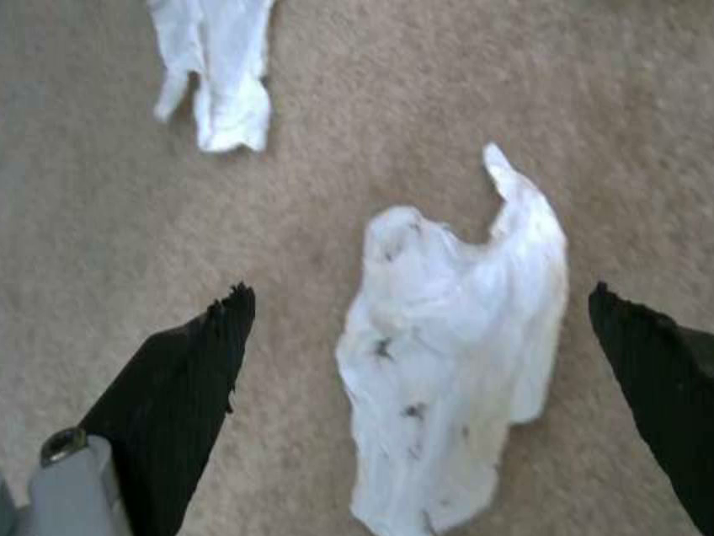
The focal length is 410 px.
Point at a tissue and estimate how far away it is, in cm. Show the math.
Position in the image: (446, 348)
Opposite edges: (345, 326), (549, 377)
Span in pixels = √((549 − 345)² + (377 − 326)²) = 210 px
True span ≈ 8.8 cm
Depth = focal length × true span / span in pixels = 410 × 8.8 / 210 = 17.2 cm
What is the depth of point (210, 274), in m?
0.223
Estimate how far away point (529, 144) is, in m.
0.183
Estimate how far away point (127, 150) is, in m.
0.249
